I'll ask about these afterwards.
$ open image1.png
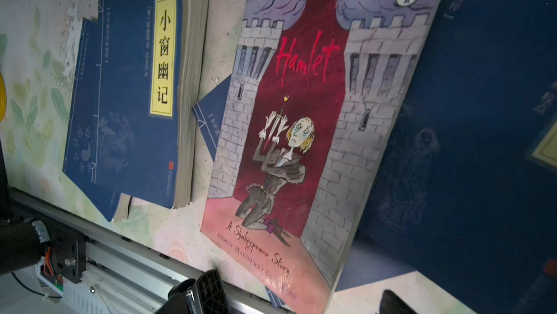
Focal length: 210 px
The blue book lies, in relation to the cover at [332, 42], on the right side of it in the image.
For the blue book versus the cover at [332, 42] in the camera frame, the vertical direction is down.
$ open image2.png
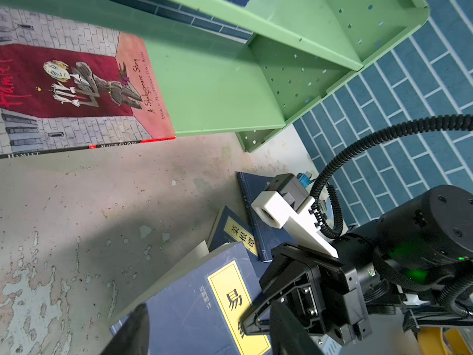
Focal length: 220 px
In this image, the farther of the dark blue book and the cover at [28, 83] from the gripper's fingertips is the dark blue book.
